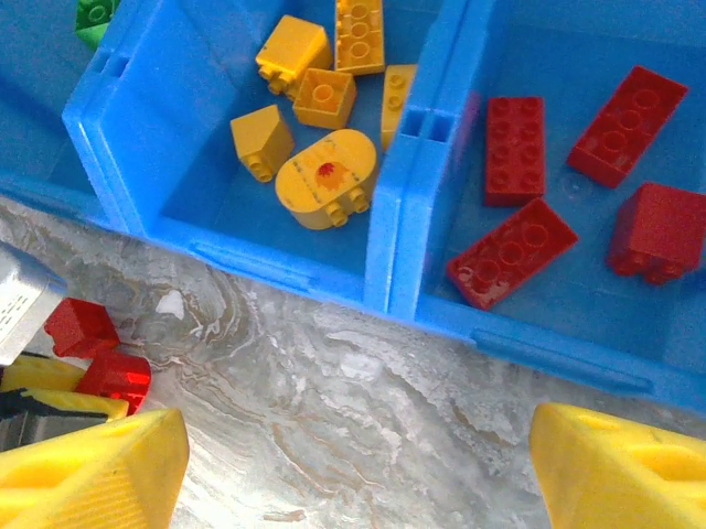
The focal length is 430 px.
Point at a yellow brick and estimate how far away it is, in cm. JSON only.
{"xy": [263, 140], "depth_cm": 26.6}
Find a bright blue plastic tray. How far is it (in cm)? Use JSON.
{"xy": [170, 74], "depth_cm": 22.2}
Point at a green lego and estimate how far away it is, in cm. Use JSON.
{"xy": [86, 27], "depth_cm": 31.2}
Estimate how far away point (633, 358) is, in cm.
18.0
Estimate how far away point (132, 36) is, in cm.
20.2
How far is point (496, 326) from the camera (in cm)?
19.2
